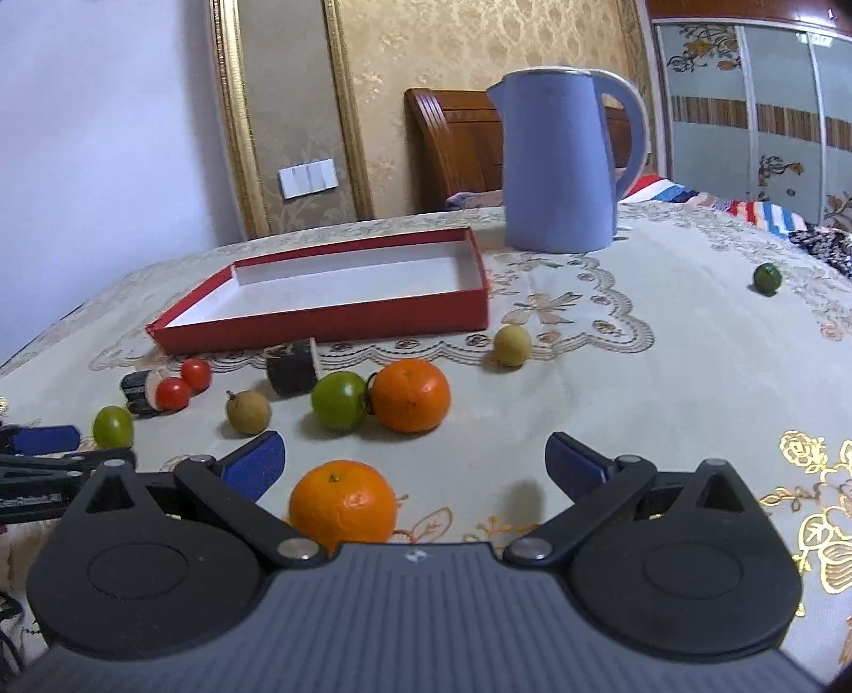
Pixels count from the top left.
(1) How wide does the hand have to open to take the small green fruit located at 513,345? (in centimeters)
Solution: It measures about 2.5 centimeters.
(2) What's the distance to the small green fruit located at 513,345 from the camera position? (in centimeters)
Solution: 25.4 centimeters from the camera.
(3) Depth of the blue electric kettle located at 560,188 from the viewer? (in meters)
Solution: Approximately 0.431 meters.
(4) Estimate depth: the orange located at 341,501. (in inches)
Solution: 4.8 inches from the camera.
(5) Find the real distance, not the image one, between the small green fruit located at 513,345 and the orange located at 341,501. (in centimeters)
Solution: Roughly 16.6 centimeters.
